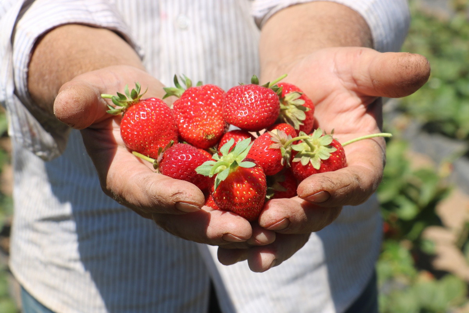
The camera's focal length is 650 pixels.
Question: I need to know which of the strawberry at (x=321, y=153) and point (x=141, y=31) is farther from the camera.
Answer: point (x=141, y=31)

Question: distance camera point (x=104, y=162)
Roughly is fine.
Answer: about 17 inches

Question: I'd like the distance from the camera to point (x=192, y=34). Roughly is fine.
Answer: about 21 inches

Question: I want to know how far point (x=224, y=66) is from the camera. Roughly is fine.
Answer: about 21 inches

